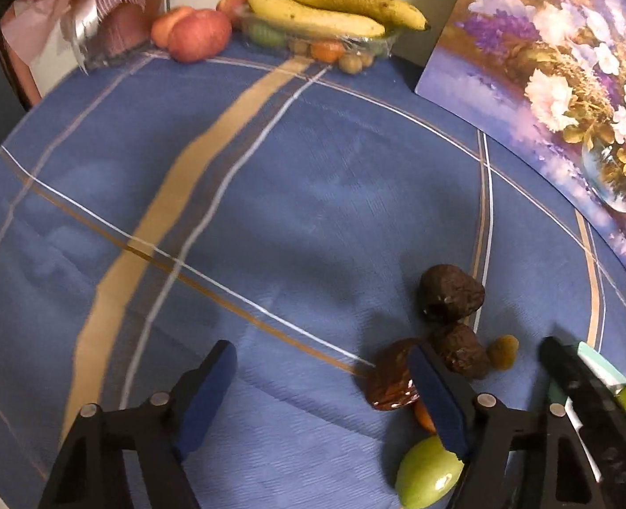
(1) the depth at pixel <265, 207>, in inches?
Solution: around 6.8 in
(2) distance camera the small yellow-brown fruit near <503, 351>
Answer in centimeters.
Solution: around 14.6 cm
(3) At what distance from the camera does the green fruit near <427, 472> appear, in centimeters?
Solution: around 9.9 cm
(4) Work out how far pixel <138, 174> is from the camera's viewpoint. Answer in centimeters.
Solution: around 17.1 cm
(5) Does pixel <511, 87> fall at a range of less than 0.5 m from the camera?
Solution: yes
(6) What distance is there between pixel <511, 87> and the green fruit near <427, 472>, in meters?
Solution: around 0.360 m
